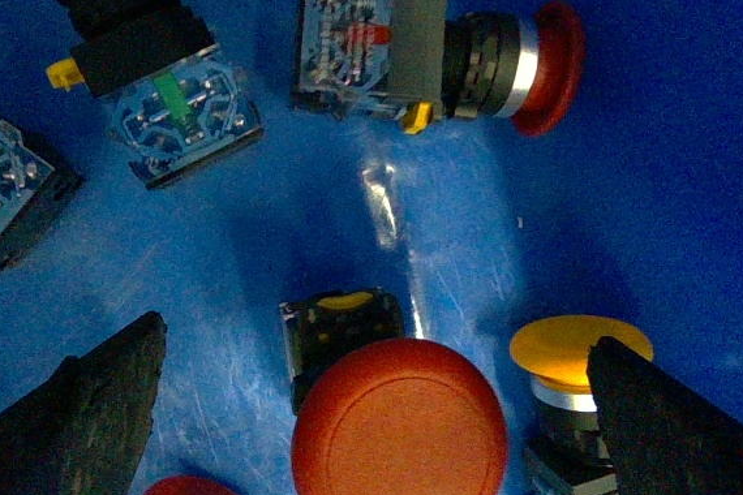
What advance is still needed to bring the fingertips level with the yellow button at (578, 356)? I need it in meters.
~0.027 meters
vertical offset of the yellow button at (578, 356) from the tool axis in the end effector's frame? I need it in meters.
down by 0.033 meters
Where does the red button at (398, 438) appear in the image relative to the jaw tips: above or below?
below
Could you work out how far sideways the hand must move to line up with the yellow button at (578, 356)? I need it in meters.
right by 0.059 meters
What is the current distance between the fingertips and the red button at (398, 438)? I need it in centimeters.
~2.1 centimeters
